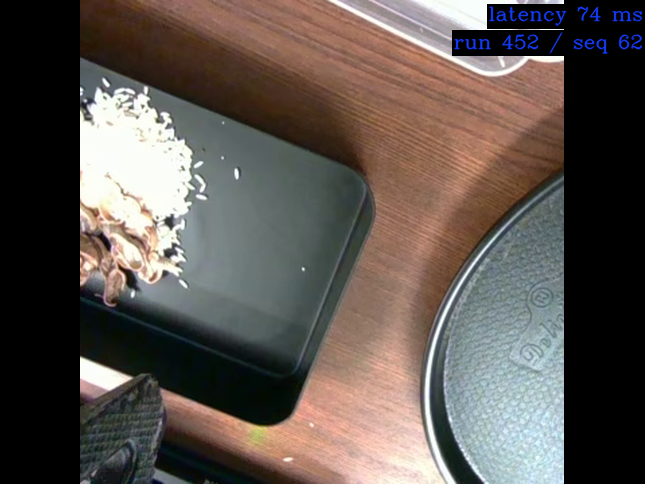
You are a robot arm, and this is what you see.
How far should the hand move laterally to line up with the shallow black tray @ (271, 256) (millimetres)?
Left 70 mm
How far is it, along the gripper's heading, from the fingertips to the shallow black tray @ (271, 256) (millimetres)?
186 mm
